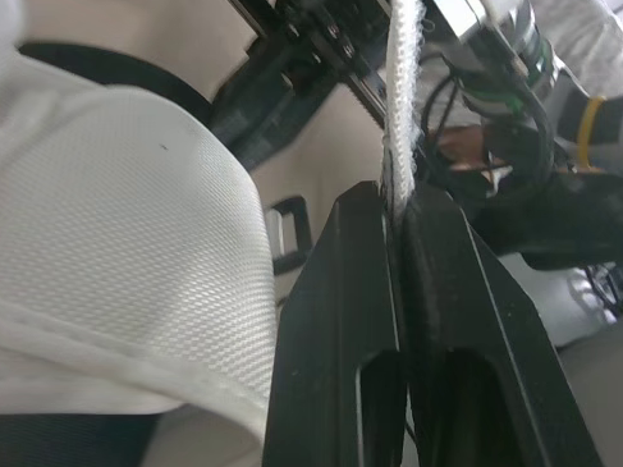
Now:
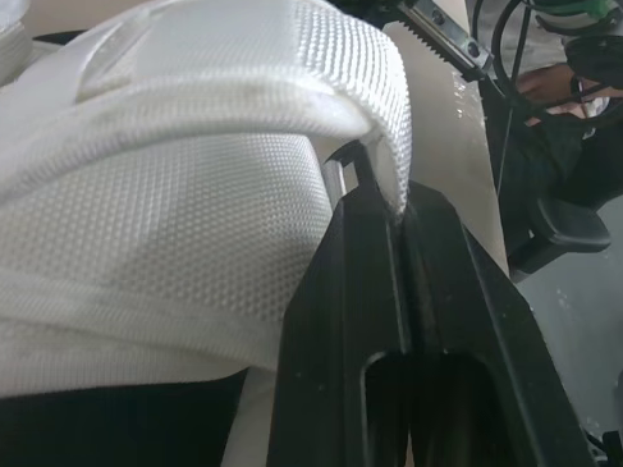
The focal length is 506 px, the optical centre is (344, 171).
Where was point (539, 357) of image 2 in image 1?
on the gripper
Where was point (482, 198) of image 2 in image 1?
hidden
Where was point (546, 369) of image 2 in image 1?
on the gripper
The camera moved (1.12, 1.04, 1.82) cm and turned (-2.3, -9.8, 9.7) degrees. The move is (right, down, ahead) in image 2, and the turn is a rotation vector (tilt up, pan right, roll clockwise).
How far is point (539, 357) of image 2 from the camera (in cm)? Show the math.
Match in image 1: it moves with the camera, so can't triangulate
Estimated depth ≈ 5.7 cm
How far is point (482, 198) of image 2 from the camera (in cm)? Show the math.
Match in image 1: hidden, so can't triangulate
Estimated depth ≈ 31.9 cm
